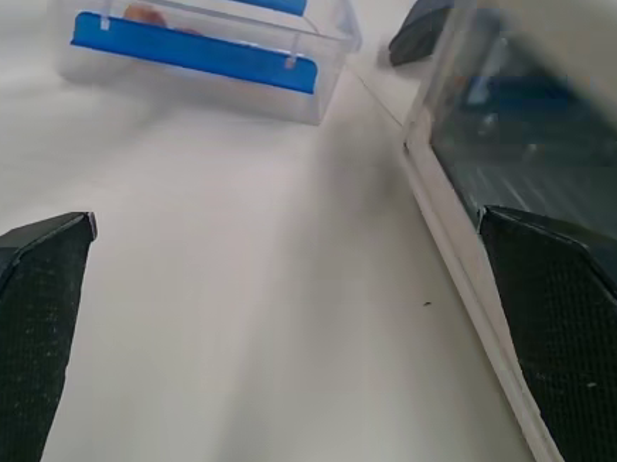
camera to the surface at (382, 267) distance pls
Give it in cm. 29.5
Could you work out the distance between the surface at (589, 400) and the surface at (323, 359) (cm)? 17.1
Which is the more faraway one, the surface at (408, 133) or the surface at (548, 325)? surface at (408, 133)
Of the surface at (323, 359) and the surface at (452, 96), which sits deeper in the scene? surface at (452, 96)
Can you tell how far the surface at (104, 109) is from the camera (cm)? 35.0
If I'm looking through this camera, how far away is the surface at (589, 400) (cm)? 7.4
